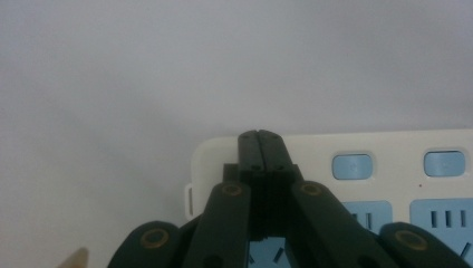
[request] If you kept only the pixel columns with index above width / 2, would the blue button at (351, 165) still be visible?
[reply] yes
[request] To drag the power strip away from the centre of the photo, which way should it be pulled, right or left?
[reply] right
